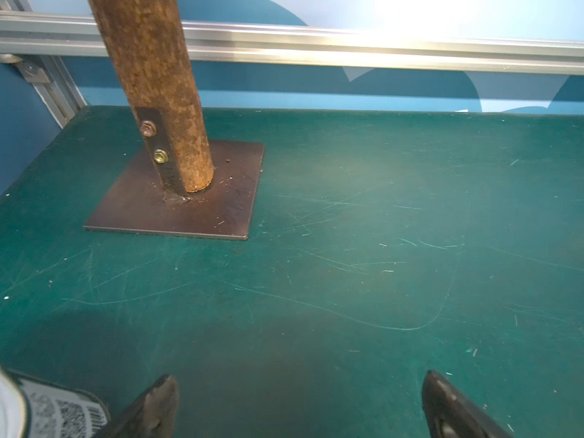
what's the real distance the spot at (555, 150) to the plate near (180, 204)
~18.6in.

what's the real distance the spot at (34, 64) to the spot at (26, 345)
~13.3in.

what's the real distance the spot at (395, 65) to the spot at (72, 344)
~16.5in.

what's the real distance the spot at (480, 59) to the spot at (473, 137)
~3.8in.

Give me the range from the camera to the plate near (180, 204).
~9.3in.

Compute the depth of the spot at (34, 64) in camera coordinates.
~12.9in.

